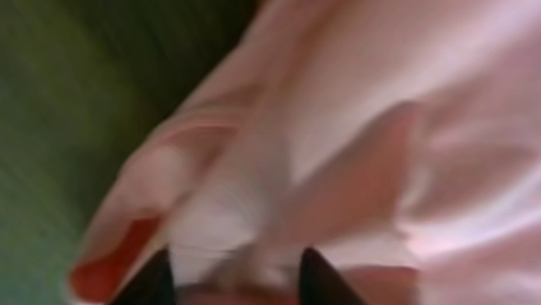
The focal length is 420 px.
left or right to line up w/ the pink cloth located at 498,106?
right
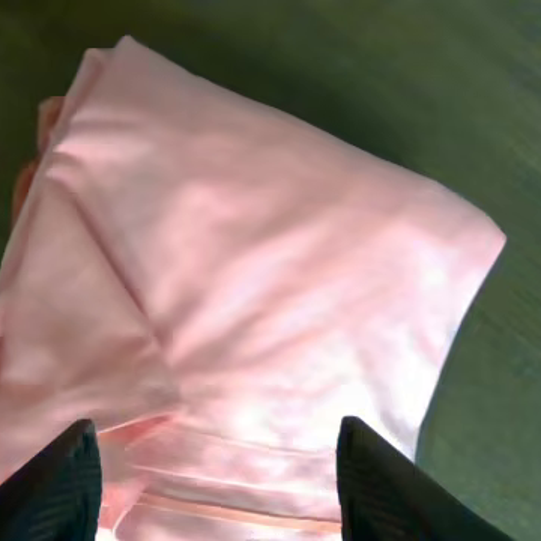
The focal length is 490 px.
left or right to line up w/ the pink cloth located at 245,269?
right
